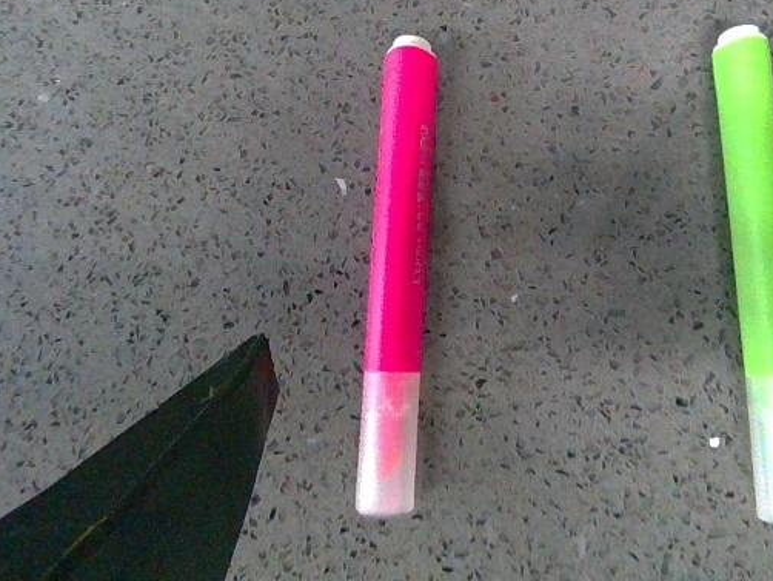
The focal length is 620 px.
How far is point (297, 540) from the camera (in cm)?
16.2
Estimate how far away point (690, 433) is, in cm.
15.8
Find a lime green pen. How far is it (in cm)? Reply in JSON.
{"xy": [766, 273], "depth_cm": 15.6}
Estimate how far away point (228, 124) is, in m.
0.19
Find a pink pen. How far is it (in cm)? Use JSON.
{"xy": [402, 194], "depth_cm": 16.7}
